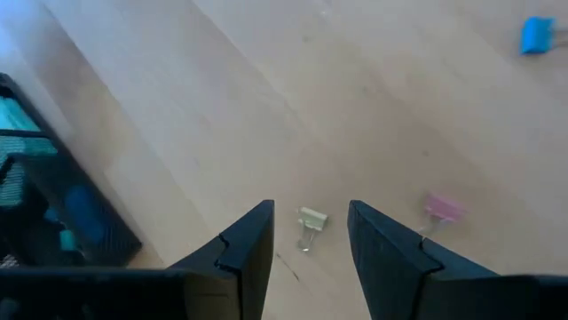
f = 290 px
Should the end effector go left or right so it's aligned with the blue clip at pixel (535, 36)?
Right.

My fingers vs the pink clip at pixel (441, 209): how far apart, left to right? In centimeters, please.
Right: 7.0 cm.

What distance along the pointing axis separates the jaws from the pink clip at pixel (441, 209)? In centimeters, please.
About 3.4 cm.

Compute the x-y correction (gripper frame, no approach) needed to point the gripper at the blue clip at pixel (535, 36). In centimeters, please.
Right: 10.5 cm, up: 6.6 cm.

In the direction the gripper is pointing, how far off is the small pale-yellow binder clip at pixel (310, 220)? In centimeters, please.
About 5.1 cm.

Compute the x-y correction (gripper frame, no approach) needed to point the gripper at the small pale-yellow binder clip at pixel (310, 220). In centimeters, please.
Right: 0.4 cm, down: 3.4 cm.

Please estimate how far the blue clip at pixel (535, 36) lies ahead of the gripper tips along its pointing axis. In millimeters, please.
About 48 mm.

